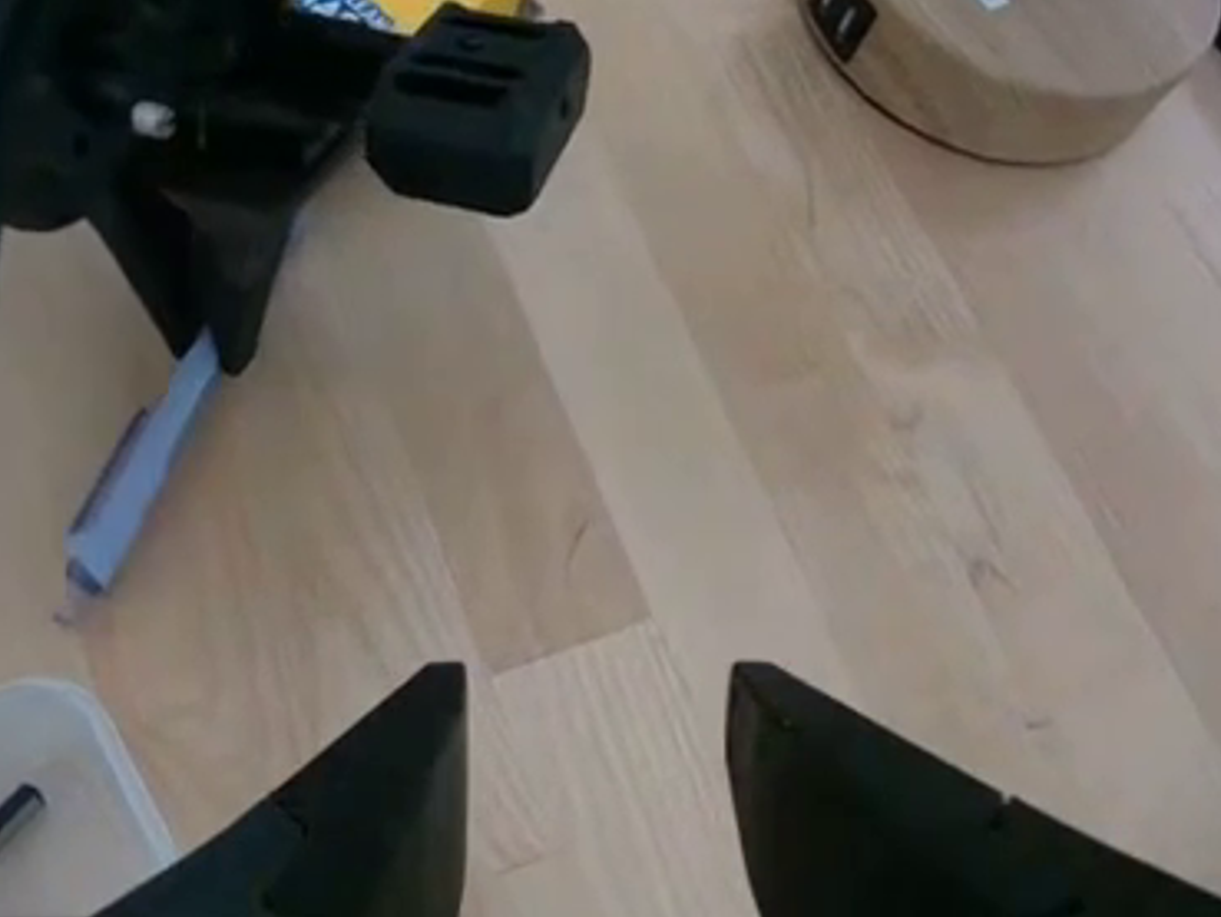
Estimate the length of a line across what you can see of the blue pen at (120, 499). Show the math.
Physical size ≈ 8.2 cm
Endpoints: (60, 617), (206, 336)
Size in pixels = √((206 − 60)² + (617 − 336)²) = 317 px
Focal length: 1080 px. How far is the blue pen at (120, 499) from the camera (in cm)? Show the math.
Distance = focal length × physical size / size in pixels = 1080 × 8.2 / 317 = 27.9 cm
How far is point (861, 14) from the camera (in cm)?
34.8
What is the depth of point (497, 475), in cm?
29.6
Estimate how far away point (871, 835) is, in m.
0.07
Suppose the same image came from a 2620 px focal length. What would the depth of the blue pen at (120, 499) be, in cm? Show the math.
Distance = focal length × physical size / size in pixels = 2620 × 8.2 / 317 = 67.8 cm
